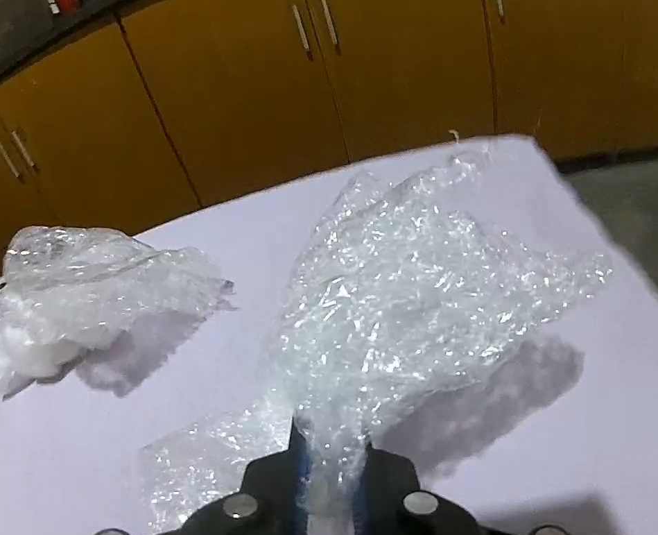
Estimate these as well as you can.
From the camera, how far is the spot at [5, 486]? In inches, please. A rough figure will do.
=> 7 inches
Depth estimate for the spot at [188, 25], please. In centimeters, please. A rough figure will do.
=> 75 centimeters
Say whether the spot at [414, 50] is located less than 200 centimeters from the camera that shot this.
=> yes
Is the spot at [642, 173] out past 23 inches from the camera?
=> yes
